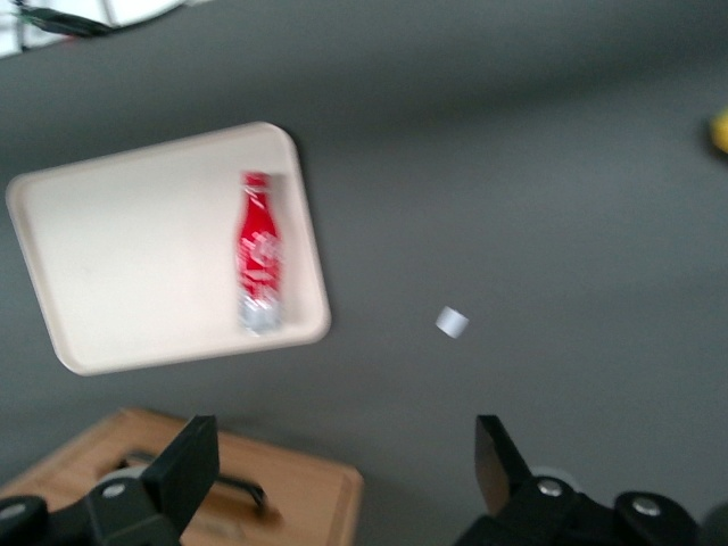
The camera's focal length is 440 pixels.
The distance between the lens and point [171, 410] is 59 centimeters.
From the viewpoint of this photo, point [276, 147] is 52 centimeters away.
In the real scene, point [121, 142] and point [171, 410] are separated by 35 centimeters, point to point.
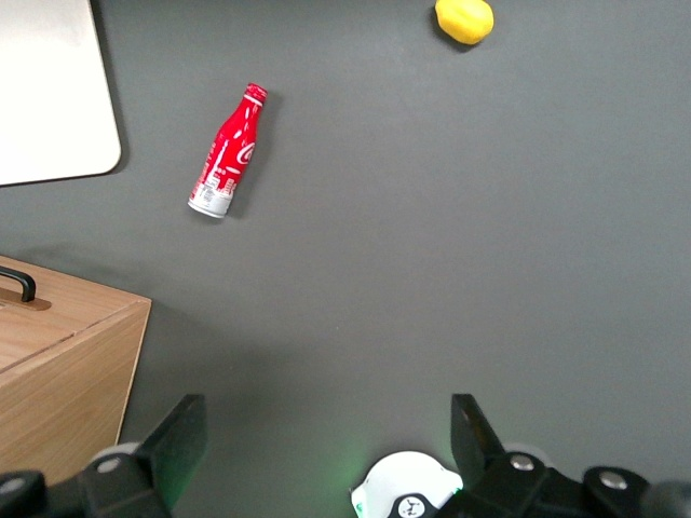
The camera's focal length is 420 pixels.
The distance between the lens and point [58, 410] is 45 centimeters.
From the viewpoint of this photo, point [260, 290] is 63 centimeters away.
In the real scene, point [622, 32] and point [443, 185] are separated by 33 centimeters, point to point.
